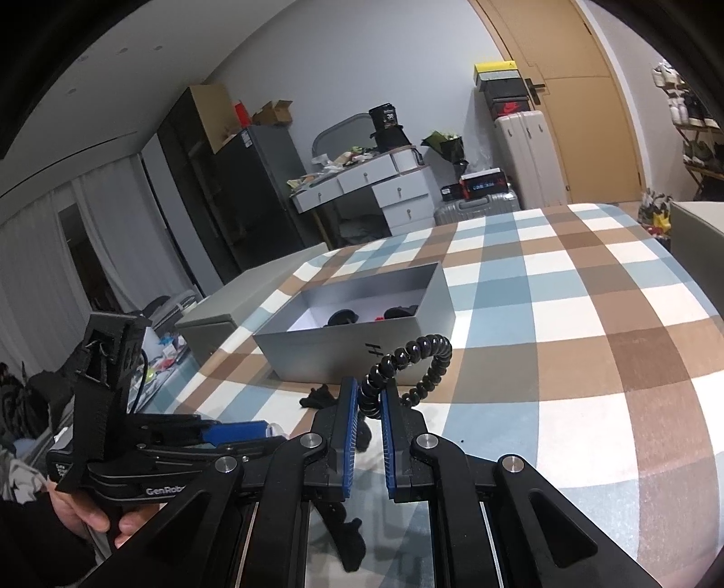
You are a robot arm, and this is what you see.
- I want to know how far pixel (343, 109) is from the camera.
- 1.77 metres
- I want to know how far pixel (573, 169) is from the camera.
- 1.42 metres
- I want to know how far pixel (207, 185) is from the camera.
- 2.11 metres
- I want to know how far pixel (532, 144) is from the camera.
- 1.11 metres
- I want to know how far pixel (331, 473) is from the camera.
- 0.07 metres
- I want to know how far pixel (355, 463) is from the camera.
- 0.17 metres
